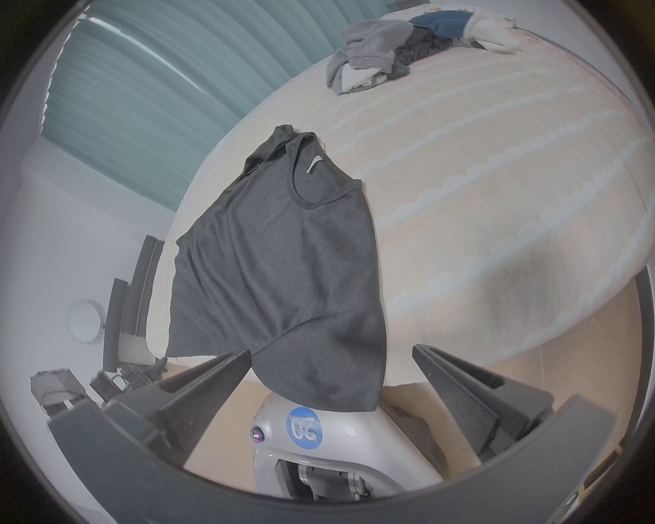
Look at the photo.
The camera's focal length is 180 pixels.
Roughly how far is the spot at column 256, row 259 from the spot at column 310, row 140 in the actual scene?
8.8 in
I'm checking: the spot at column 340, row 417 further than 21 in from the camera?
No
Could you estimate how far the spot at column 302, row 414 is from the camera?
11.7 in
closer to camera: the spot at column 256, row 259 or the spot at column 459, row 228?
The spot at column 459, row 228
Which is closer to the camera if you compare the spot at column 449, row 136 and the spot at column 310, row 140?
The spot at column 449, row 136
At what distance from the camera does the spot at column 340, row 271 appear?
6.7 in
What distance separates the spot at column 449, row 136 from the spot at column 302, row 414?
20.5 in
